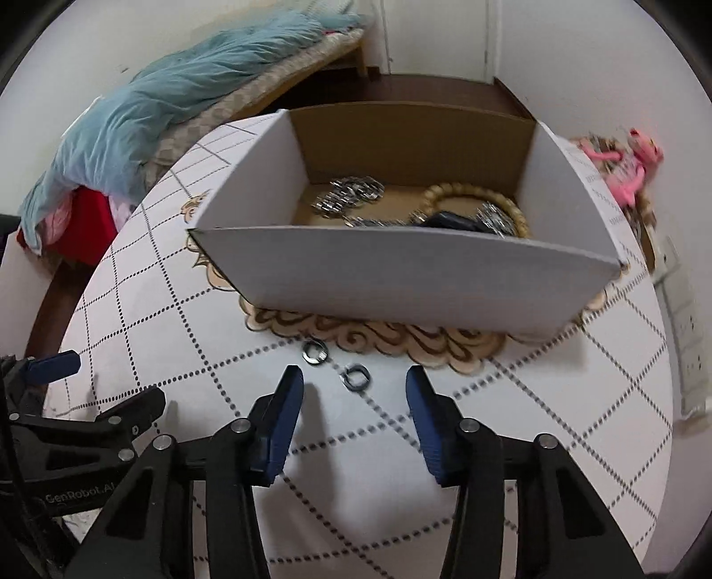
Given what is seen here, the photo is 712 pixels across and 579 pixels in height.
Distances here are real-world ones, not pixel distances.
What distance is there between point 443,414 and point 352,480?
5.9cm

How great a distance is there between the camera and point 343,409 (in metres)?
0.124

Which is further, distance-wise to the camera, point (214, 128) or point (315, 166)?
point (214, 128)

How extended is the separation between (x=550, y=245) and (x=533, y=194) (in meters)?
0.104

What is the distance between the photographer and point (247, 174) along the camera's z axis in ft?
0.419

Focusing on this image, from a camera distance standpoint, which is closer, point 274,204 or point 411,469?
point 411,469

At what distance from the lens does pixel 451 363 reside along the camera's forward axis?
128mm

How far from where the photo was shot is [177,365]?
145mm

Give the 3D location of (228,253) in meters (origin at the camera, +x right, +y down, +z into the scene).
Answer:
(-0.054, -0.021, 0.107)

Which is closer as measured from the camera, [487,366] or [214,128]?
[487,366]

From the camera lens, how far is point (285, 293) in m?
0.133

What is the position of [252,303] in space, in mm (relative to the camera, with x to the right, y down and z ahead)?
(-58, 0, 152)

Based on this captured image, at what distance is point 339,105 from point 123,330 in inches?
9.24

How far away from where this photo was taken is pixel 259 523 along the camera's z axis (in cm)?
9.7

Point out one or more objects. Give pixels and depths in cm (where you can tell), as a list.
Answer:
- beaded bracelet (472, 194)
- white cardboard box (401, 281): 10.6 cm
- pink toy (632, 165)

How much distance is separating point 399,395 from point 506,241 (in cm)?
8.4

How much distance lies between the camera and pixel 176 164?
0.971ft

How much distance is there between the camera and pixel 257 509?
0.101 meters
